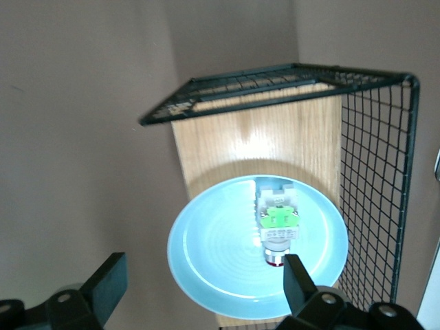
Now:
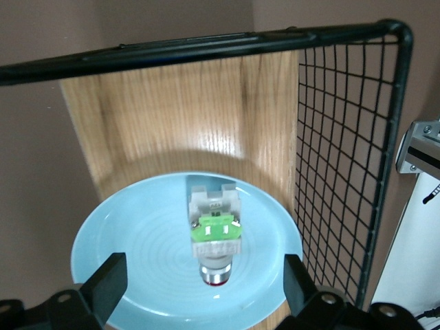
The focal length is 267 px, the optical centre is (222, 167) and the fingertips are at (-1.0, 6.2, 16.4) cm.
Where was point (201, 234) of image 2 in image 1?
[268, 222]
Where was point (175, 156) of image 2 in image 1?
[247, 163]
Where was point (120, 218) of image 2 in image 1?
[204, 212]
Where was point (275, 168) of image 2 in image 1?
[323, 172]
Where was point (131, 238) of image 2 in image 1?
[210, 228]
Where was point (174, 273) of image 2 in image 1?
[241, 258]
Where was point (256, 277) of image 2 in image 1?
[310, 259]
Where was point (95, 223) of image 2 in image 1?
[184, 217]
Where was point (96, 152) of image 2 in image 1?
[189, 161]
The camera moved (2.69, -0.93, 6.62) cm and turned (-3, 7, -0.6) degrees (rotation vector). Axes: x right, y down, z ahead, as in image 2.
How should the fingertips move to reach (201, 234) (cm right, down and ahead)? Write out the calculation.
In image 1: (268, 222)
Lens distortion: small
Without the rotation = (268, 222) rotated by (3, -7, 0.6) degrees = (234, 207)
Parallax in x = 234 - 201 = 33 px
Pixels from centre = 234 - 222 = 12 px
Depth = (focal length × move right - pixels from centre × move ahead) / parallax = (267 × 2.69 - 12 × 6.62) / 33 = (718.23 - 79.44) / 33 = 638.79 / 33 = 19.4 cm
Right of the camera = (x - centre x) × depth / focal length = (201 - 222) × 19.4 / 267 = -1.5 cm
Down from the camera = (y - centre y) × depth / focal length = (234 - 167) × 19.4 / 267 = 4.9 cm
Offset = (right, down, depth) - fingertips = (-1.5, 4.9, 19.4) - (-1.0, 6.2, 16.4) = (-0.5, -1.3, 3.0) cm
Between the fingers? no
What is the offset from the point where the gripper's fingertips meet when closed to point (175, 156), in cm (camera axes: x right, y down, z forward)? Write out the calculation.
In image 1: (247, 163)
Lens distortion: small
Without the rotation = (247, 163) rotated by (3, -7, 0.6) degrees = (214, 149)
Parallax in x = 214 - 175 = 39 px
Pixels from centre = 214 - 222 = -8 px
Depth = (focal length × move right - pixels from centre × move ahead) / parallax = (267 × 2.69 - (-8) × 6.62) / 39 = (718.23 - (-52.96)) / 39 = 771.19 / 39 = 19.8 cm
Right of the camera = (x - centre x) × depth / focal length = (175 - 222) × 19.8 / 267 = -3.5 cm
Down from the camera = (y - centre y) × depth / focal length = (156 - 167) × 19.8 / 267 = -0.8 cm
Offset = (right, down, depth) - fingertips = (-3.5, -0.8, 19.8) - (-1.0, 6.2, 16.4) = (-2.5, -7.0, 3.4) cm
Between the fingers? no
